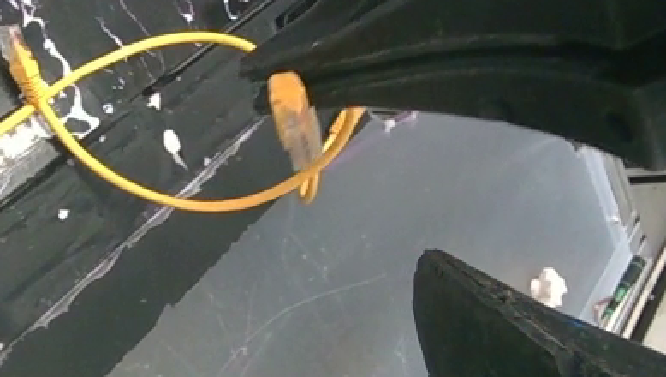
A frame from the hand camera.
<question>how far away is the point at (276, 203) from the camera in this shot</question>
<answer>54.1 centimetres.</answer>
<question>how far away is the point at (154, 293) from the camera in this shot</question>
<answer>45.8 centimetres.</answer>
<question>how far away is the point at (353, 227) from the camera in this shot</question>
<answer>60.6 centimetres.</answer>
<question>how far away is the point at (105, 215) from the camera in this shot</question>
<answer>43.5 centimetres.</answer>
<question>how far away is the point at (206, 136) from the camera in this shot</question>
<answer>49.5 centimetres.</answer>
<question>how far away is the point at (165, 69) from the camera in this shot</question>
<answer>46.8 centimetres.</answer>
